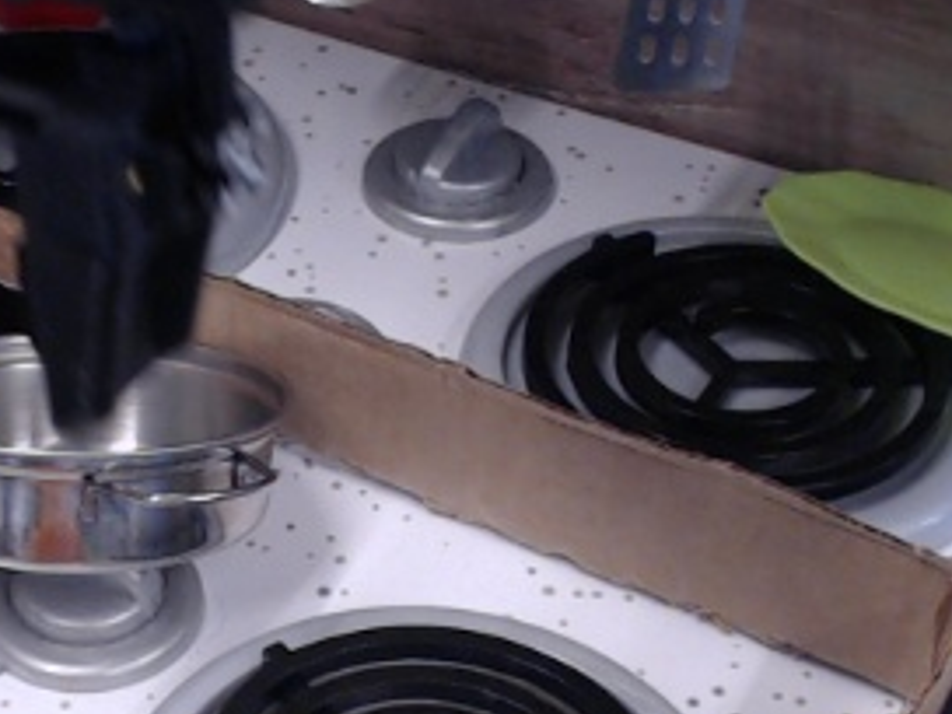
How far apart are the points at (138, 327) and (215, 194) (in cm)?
3.7
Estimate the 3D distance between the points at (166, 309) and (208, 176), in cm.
4.1
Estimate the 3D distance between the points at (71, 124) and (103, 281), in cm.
2.2
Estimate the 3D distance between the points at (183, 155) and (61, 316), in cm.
2.9
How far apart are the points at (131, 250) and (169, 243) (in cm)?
2.4
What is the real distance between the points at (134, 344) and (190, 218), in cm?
2.0
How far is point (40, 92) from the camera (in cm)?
26.7
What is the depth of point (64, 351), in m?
0.282
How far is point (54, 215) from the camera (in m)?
0.265
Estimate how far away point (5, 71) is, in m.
0.271
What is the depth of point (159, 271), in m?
0.294
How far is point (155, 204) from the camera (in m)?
0.270
